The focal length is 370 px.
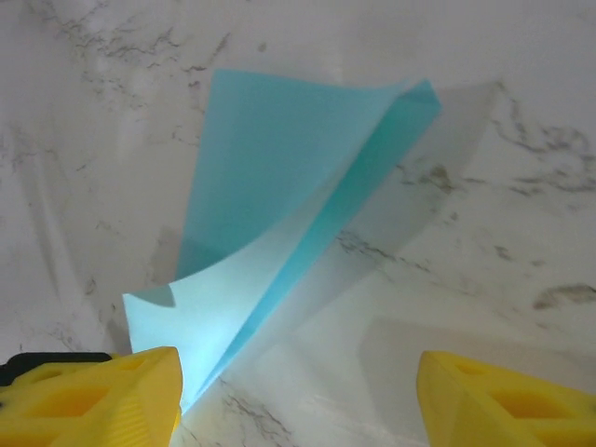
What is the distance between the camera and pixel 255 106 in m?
0.141

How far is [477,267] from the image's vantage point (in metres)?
0.098

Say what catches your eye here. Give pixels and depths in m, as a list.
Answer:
- paper [270,186]: 0.137 m

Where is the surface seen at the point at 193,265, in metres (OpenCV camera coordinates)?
(-0.046, 0.017, 0.162)

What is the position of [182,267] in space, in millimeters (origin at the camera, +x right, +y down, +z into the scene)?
(-52, 19, 165)

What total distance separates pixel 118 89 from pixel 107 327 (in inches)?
5.12

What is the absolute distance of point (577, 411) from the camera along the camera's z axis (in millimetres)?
62

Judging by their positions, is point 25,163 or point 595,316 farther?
point 25,163

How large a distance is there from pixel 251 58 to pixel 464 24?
0.077 m

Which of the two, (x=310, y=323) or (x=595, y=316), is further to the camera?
(x=310, y=323)

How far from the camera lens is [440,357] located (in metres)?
0.084

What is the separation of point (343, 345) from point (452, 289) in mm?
40

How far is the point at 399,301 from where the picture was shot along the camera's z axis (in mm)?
110

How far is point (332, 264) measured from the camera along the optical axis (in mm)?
123

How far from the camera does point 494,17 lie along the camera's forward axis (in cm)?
9.5

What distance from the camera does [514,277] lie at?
3.66 inches

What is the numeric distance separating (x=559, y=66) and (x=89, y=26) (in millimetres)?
237

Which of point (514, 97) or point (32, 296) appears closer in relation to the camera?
point (514, 97)
